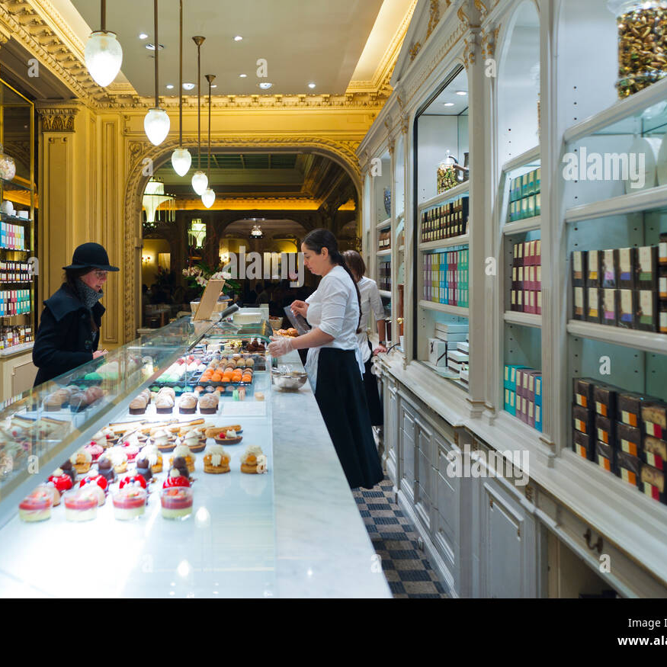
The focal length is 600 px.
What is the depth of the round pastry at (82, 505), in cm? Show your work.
Edges: (63, 500), (104, 500)
True span ≈ 10.5 cm
Apparent span = 104 - 63 = 41 px
Distance from the camera = focal length · true span / apparent span = 600 · 10.5 / 41 = 153.7 cm
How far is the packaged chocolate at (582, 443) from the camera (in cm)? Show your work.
Edges: (574, 429), (593, 460)
True span ≈ 12.4 cm
Apparent span = √((593 - 574)² + (460 - 429)²) = 36 px
Distance from the camera = focal length · true span / apparent span = 600 · 12.4 / 36 = 206.7 cm
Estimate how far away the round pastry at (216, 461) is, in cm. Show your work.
Edges: (216, 444), (216, 474)
True span ≈ 8.9 cm
Apparent span = 474 - 444 = 30 px
Distance from the camera = focal length · true span / apparent span = 600 · 8.9 / 30 = 178.0 cm
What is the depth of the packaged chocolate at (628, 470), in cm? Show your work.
Edges: (617, 451), (638, 485)
True span ≈ 12.0 cm
Apparent span = √((638 - 617)² + (485 - 451)²) = 40 px
Distance from the camera = focal length · true span / apparent span = 600 · 12.0 / 40 = 180.0 cm
